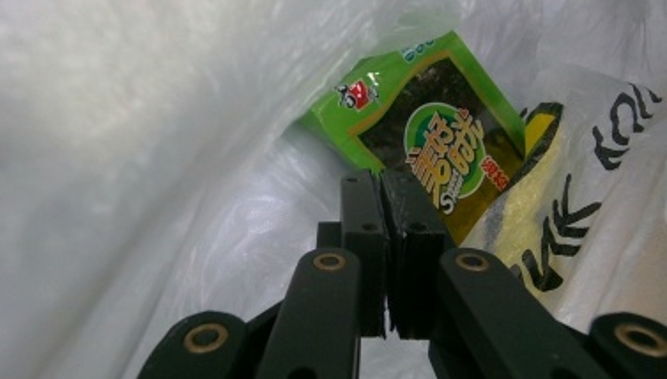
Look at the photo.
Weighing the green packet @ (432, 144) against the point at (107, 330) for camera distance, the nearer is the point at (107, 330).
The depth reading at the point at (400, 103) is 19.5 centimetres.
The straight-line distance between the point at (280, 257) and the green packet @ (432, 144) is 9.6 centimetres.
